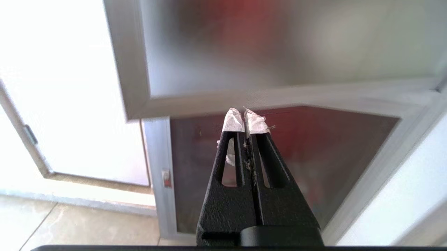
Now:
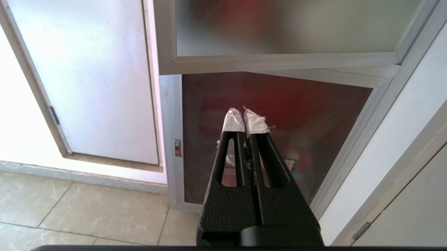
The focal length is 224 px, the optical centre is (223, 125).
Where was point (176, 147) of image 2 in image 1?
[166, 179]
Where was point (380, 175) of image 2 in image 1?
[408, 221]
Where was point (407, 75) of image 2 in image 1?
out of view
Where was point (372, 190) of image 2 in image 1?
[397, 235]
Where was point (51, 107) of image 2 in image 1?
[27, 126]
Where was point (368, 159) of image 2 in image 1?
[391, 196]
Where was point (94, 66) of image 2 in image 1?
[72, 82]
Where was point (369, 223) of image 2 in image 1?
out of view
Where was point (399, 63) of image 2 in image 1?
[437, 89]
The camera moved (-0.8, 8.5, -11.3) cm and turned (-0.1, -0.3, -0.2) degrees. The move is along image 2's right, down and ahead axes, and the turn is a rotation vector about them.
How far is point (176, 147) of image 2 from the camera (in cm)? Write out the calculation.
Match in image 1: (166, 179)
Lens distortion: small
Without the rotation = (166, 179) rotated by (0.1, 0.3, 0.2) degrees = (167, 178)
Disparity in y = 178 - 147 = 31 px
Pixels from centre = 178 - 125 = 53 px
Depth = (focal length * move down - pixels from centre * move ahead) / disparity = (224 * 8.5 - 53 * (-11.3)) / 31 = (1904 - (-598.9)) / 31 = 2502.9 / 31 = 80.7 cm
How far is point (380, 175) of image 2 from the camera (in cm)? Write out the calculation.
Match in image 1: (408, 221)
Lens distortion: too large to triangulate
Depth by eye ≈ 63.7 cm
